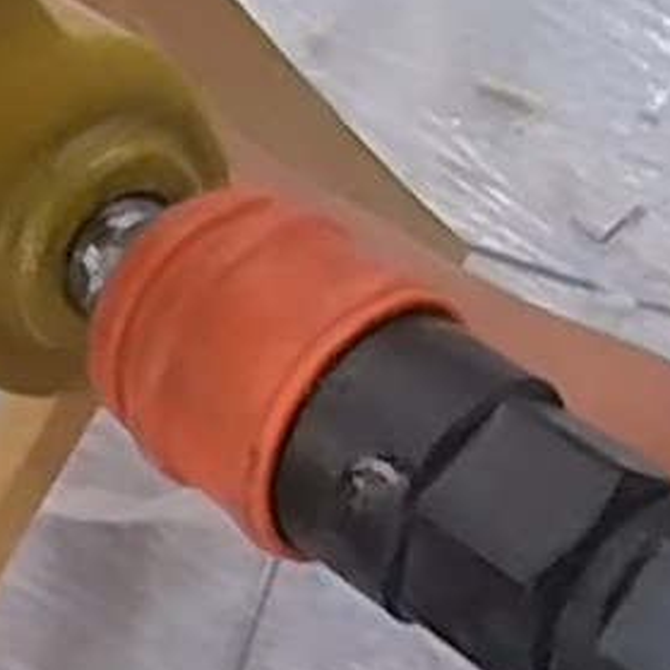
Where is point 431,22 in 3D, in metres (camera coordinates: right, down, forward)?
(0.051, -0.167, 0.817)

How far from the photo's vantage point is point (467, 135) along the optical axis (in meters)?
0.81

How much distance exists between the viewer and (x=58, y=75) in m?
0.15

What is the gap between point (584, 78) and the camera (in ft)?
2.65

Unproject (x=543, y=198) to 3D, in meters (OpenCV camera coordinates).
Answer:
(0.109, -0.071, 0.802)

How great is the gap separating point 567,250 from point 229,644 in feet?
0.86

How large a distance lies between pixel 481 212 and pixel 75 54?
660 millimetres

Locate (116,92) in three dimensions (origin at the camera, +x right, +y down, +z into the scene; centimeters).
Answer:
(-2.3, -2.5, 16.1)

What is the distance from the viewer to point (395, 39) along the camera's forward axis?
0.82 metres

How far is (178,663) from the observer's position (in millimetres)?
793

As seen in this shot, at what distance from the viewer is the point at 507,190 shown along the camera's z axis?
2.641 feet

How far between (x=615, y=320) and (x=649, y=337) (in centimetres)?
1.9

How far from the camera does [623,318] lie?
0.79 meters

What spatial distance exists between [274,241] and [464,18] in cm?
69.0

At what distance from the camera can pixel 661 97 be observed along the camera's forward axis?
80.4cm

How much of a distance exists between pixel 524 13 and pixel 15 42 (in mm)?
692

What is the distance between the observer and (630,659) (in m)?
0.12
